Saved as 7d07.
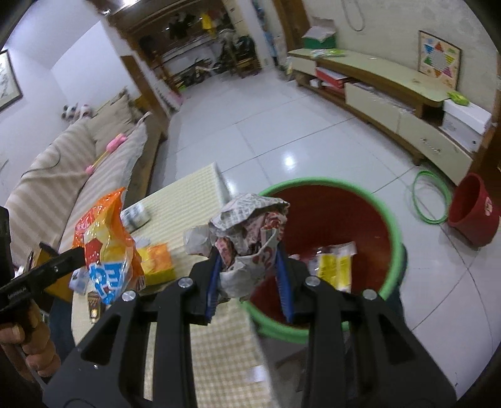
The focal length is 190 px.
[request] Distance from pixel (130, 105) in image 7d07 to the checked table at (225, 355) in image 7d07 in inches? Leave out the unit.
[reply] 78.7
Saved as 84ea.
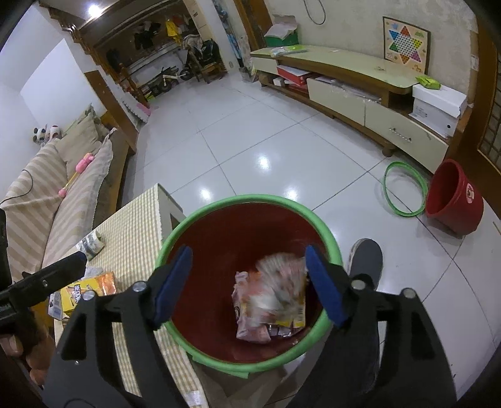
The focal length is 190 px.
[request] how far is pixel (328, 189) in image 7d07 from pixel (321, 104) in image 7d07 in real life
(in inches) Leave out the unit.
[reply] 55.0
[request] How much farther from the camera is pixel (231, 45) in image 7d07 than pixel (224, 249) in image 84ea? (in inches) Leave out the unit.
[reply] 78.3
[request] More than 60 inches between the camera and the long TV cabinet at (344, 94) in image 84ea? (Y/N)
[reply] N
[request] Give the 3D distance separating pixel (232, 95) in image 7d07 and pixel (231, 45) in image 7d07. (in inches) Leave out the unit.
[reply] 43.1
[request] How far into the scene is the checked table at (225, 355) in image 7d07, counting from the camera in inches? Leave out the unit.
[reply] 7.5
